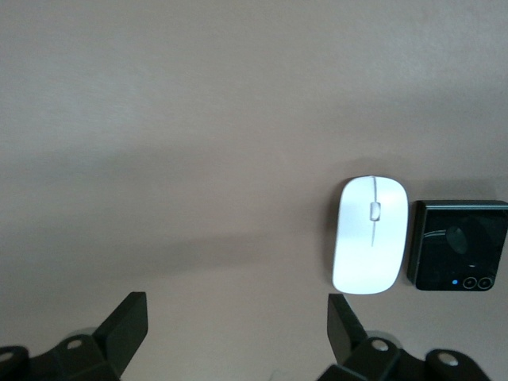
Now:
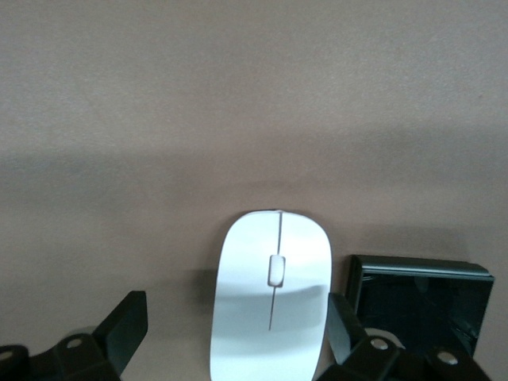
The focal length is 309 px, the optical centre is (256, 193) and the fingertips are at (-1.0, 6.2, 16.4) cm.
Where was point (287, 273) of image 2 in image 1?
[382, 212]
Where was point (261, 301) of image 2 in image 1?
[366, 229]
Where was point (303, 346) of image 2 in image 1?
[391, 257]
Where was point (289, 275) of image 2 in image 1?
[383, 214]
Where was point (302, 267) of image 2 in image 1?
[391, 208]
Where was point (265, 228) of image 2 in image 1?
[366, 186]
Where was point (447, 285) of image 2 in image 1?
[481, 214]
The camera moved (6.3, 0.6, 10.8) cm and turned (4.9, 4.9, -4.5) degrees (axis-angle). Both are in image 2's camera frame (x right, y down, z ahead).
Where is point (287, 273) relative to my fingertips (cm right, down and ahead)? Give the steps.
In image 1: (382, 212)
Lens distortion: small
Without the rotation = (382, 212) rotated by (-4.9, -4.9, 4.5) degrees = (350, 246)
Parallax in x = 350 - 287 = 63 px
Pixels from centre = 350 - 256 = 94 px
Depth = (focal length * move right - pixels from centre * move ahead) / parallax = (309 * 6.3 - 94 * 10.8) / 63 = (1946.7 - 1015.2) / 63 = 931.5 / 63 = 14.8 cm
Right of the camera = (x - centre x) * depth / focal length = (287 - 256) * 14.8 / 309 = 1.5 cm
Down from the camera = (y - centre y) * depth / focal length = (273 - 193) * 14.8 / 309 = 3.8 cm
From the fingertips = (right, down, depth) - fingertips = (1.5, 3.8, 14.8) - (-1.0, 6.2, 16.4) = (2.5, -2.4, -1.6) cm
Would closing now pinch that exact spot? no
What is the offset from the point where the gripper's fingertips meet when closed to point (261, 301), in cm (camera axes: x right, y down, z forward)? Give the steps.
In image 1: (366, 229)
Lens distortion: small
Without the rotation = (366, 229) rotated by (-4.9, -4.9, 4.5) degrees = (334, 262)
Parallax in x = 334 - 261 = 73 px
Pixels from centre = 334 - 256 = 78 px
Depth = (focal length * move right - pixels from centre * move ahead) / parallax = (309 * 6.3 - 78 * 10.8) / 73 = (1946.7 - 842.4) / 73 = 1104.3 / 73 = 15.1 cm
Right of the camera = (x - centre x) * depth / focal length = (261 - 256) * 15.1 / 309 = 0.2 cm
Down from the camera = (y - centre y) * depth / focal length = (301 - 193) * 15.1 / 309 = 5.3 cm
From the fingertips = (right, down, depth) - fingertips = (0.2, 5.3, 15.1) - (-1.0, 6.2, 16.4) = (1.2, -0.9, -1.3) cm
Would closing now pinch that exact spot? yes
